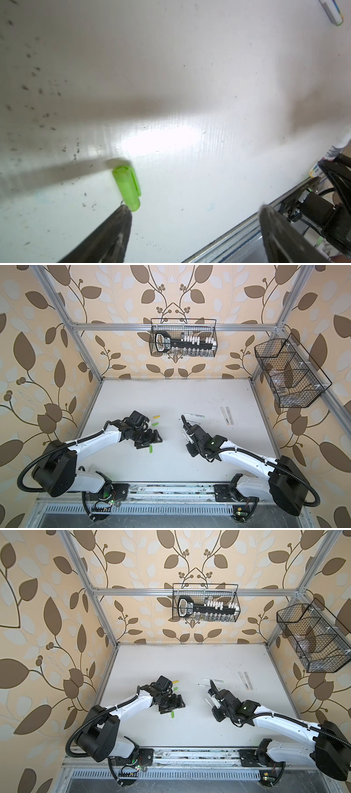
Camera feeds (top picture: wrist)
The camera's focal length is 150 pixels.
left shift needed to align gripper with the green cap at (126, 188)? yes
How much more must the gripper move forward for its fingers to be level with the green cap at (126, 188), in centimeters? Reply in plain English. 2.5 cm along the approach axis.
